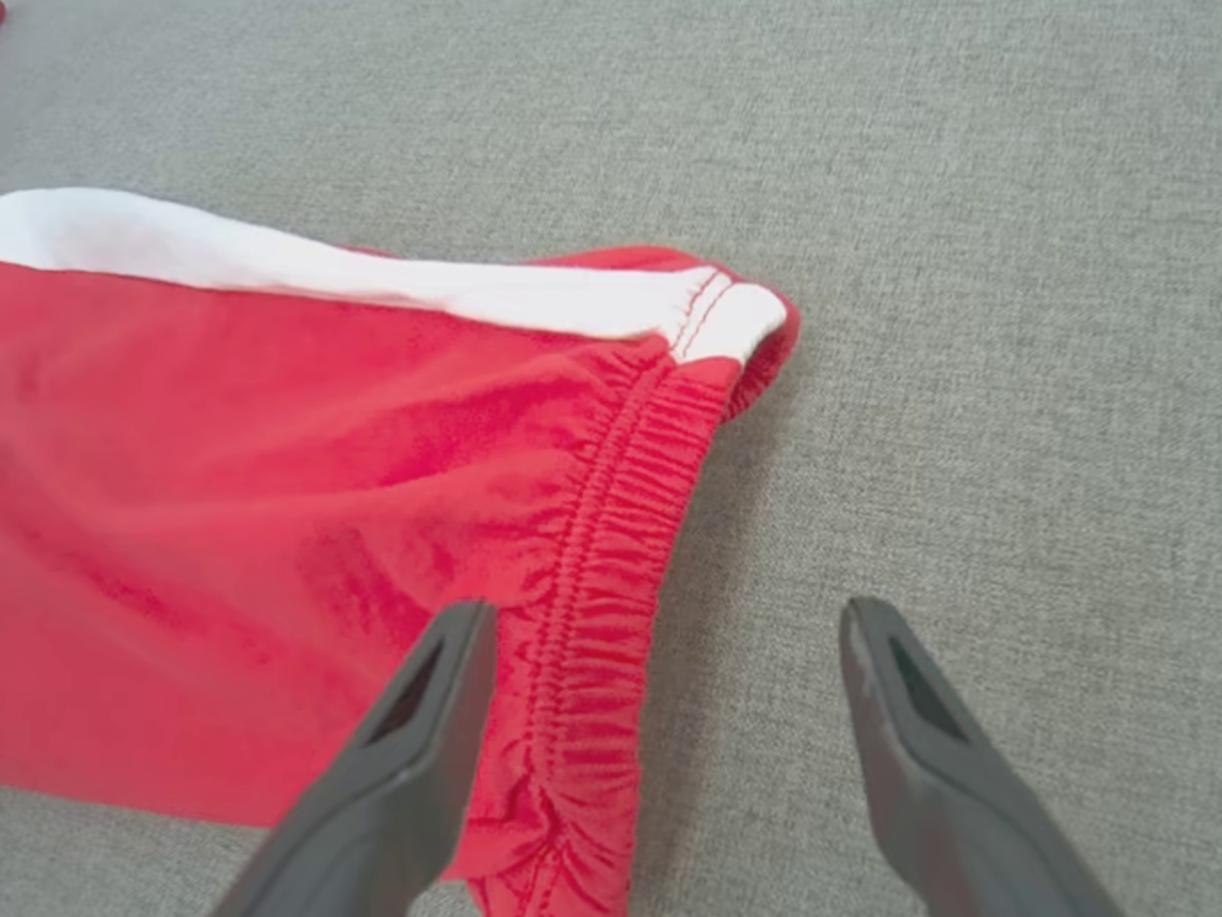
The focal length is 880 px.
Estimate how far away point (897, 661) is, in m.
0.093
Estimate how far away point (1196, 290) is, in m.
0.161
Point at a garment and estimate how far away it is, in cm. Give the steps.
Pixel: (194, 439)
Endpoints: (126, 804), (286, 234)
Size in the image = sqrt((286 - 126)^2 + (804 - 234)^2) = 592 px
Actual size: about 13.7 cm
Distance = focal length * actual size / size in the image = 880 * 13.7 / 592 = 20.4 cm
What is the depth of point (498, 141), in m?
0.235
